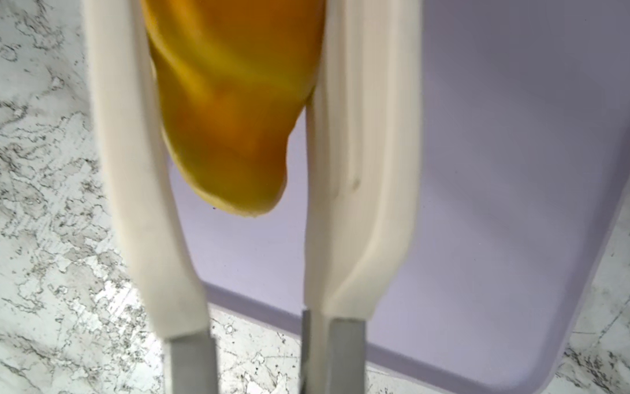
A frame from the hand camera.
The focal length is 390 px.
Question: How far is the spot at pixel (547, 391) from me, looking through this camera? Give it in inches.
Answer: 10.2

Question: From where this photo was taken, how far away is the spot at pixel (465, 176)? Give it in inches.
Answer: 9.8

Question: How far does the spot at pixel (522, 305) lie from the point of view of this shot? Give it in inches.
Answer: 9.9

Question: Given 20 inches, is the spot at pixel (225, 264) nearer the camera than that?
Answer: yes

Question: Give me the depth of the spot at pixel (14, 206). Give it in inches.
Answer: 9.7

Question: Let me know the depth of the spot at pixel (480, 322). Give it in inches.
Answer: 9.9

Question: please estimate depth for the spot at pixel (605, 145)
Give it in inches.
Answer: 9.8

